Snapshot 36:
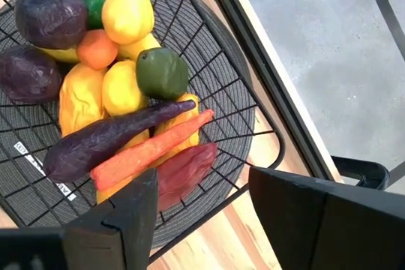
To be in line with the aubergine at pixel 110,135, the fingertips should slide 3 in to the left.
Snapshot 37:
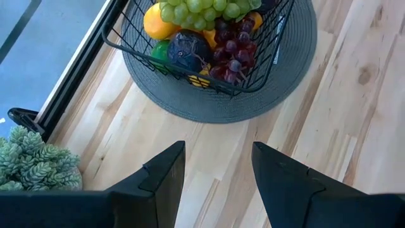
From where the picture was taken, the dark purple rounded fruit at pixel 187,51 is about 11 in away.
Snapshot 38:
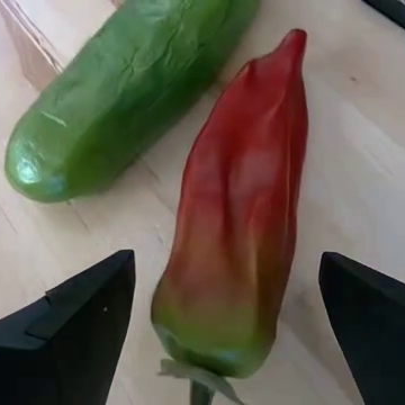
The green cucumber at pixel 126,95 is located 3 in from the end effector's fingertips.
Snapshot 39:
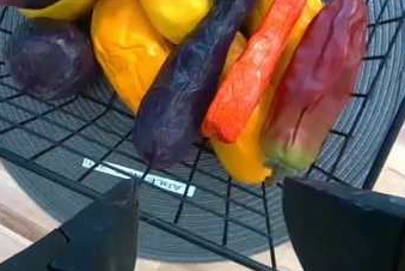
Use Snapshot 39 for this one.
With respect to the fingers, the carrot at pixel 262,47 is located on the right.
